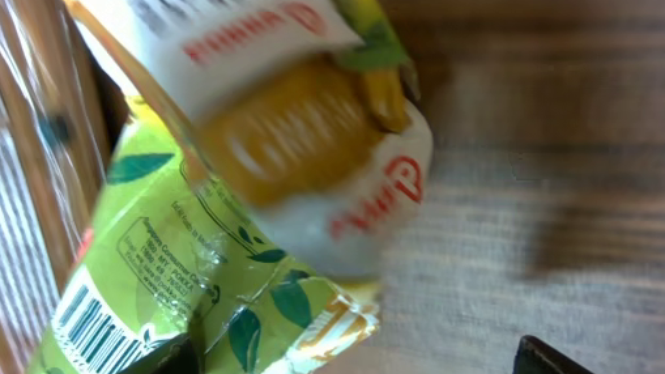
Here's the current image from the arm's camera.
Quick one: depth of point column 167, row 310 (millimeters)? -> 91mm.
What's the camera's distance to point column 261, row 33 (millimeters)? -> 70mm.
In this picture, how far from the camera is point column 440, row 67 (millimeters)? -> 96mm.
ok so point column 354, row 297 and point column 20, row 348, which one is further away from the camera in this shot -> Point column 20, row 348.
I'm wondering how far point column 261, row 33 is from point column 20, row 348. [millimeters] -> 117mm.
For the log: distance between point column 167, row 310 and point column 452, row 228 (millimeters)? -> 71mm.
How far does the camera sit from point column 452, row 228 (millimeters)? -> 109mm.
